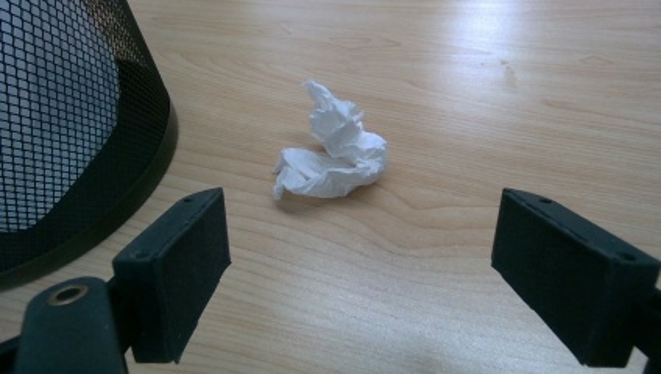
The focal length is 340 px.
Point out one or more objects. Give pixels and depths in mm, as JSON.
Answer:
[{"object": "tissue", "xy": [331, 155], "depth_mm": 182}]

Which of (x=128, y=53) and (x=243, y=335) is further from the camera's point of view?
(x=128, y=53)

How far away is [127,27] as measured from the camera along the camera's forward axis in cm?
19.9

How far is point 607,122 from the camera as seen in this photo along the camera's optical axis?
0.21 meters

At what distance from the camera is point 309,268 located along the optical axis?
16.6 cm

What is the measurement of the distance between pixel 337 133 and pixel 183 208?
0.349ft

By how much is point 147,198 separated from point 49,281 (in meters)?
0.06

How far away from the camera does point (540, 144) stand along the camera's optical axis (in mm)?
205

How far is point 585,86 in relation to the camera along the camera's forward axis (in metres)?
0.23

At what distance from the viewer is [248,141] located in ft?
0.74

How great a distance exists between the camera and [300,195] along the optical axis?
194 millimetres

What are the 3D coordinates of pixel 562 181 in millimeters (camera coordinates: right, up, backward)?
(129, 3, -187)

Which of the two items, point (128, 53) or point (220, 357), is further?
point (128, 53)

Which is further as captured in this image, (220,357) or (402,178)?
(402,178)

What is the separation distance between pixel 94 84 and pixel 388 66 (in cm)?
19.8

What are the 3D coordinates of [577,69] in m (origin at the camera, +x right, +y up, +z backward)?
(0.181, 0.086, -0.245)

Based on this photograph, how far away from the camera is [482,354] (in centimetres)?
13.8
